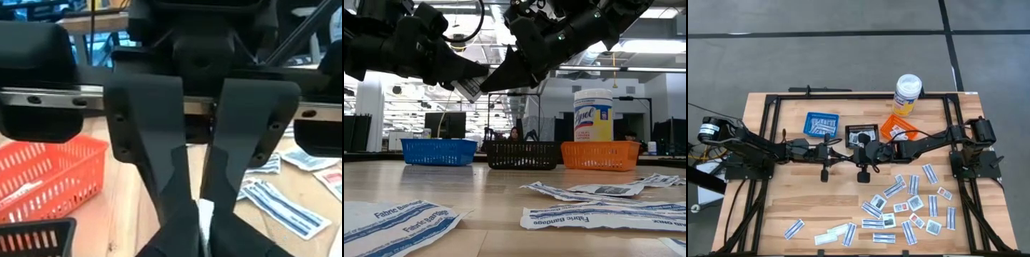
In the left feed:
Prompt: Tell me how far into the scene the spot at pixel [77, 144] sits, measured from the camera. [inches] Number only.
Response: 16.4

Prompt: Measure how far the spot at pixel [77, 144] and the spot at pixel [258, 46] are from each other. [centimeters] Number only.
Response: 30.8

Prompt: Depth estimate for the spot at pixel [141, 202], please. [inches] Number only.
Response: 14.9

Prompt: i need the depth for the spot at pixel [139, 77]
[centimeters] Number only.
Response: 13.3

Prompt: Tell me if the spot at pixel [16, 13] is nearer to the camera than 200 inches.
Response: yes

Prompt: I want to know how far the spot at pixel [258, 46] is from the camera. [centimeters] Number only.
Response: 15.1

